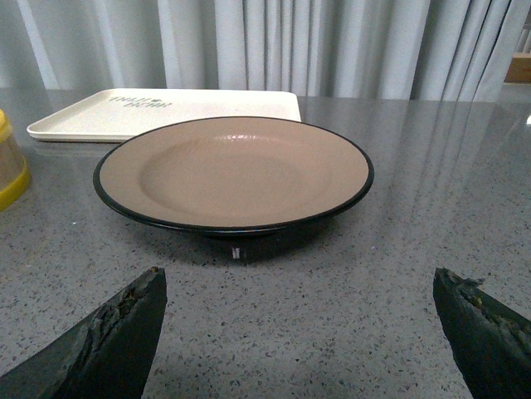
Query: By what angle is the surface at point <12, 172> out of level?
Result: 89°
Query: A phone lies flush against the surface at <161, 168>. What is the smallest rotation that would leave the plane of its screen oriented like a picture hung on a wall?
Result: 54°
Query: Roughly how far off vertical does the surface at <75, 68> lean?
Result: 2°
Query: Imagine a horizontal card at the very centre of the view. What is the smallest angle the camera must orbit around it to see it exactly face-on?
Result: 60°
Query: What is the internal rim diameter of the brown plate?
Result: 199 mm
